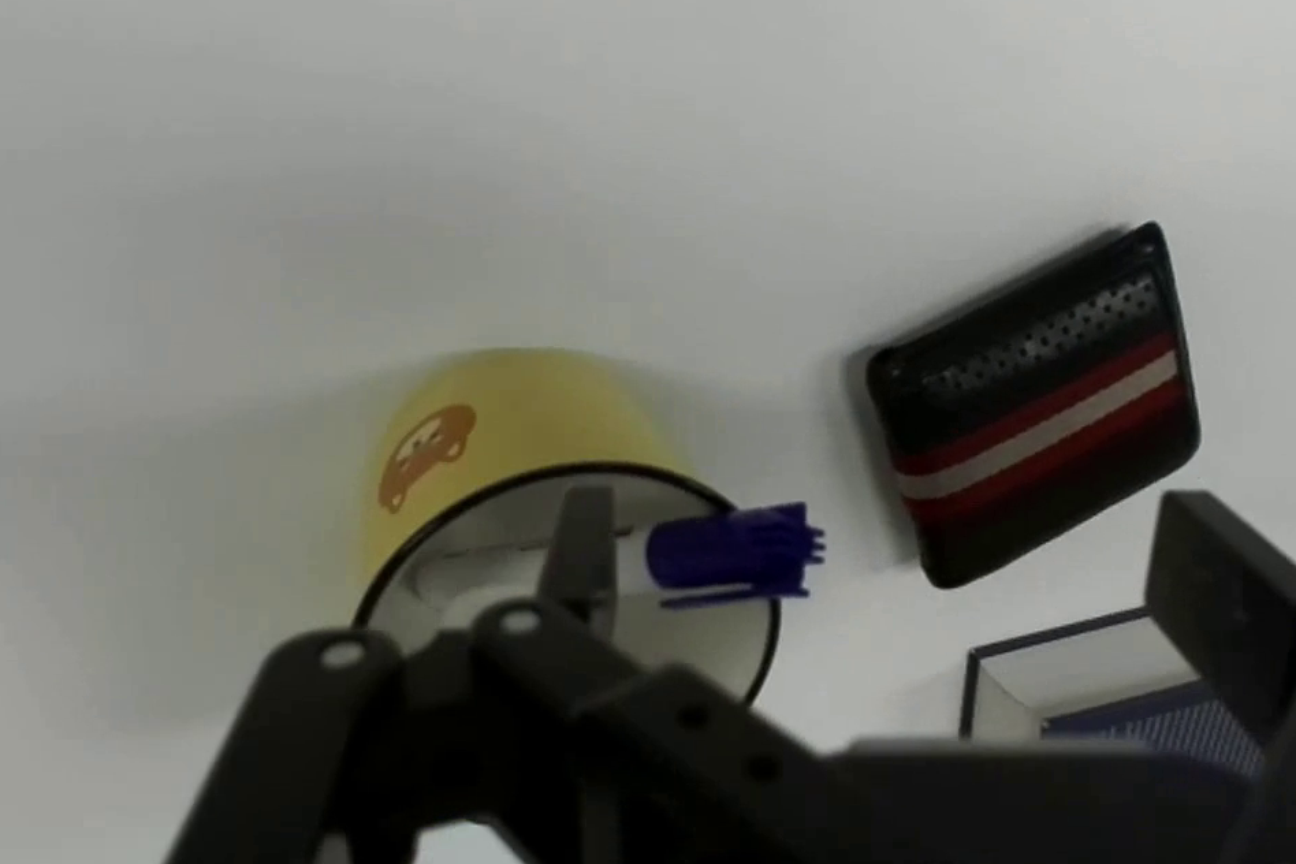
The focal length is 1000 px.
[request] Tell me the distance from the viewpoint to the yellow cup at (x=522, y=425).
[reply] 236 mm from the camera.
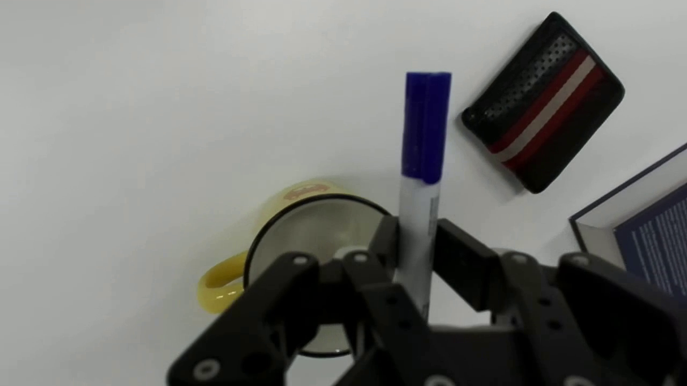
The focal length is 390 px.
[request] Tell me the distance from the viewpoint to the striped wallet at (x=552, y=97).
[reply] 288 mm from the camera.
